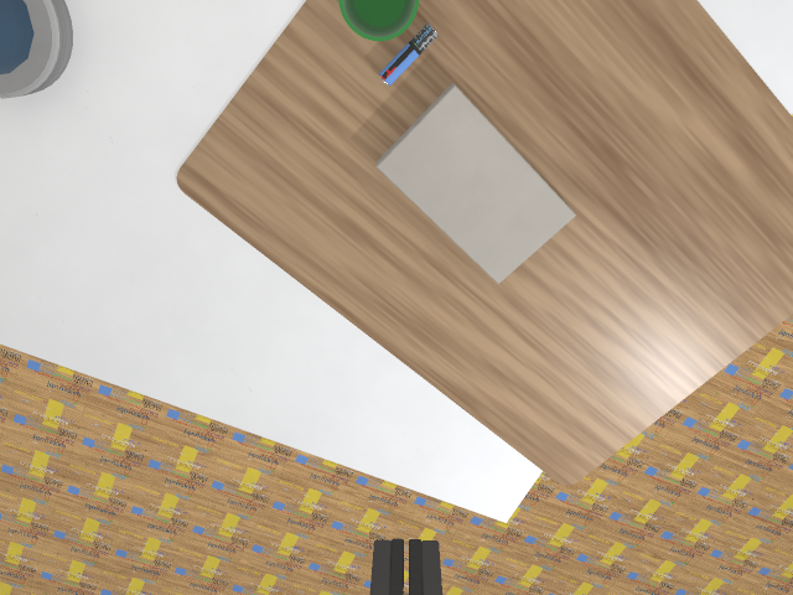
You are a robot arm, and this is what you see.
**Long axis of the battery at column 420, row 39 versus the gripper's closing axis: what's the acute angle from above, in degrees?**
44°.

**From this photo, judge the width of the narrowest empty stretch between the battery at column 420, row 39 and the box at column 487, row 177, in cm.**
2.8 cm.

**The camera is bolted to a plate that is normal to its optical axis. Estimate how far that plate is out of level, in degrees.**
24°.

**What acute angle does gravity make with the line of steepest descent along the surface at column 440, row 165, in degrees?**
90°.

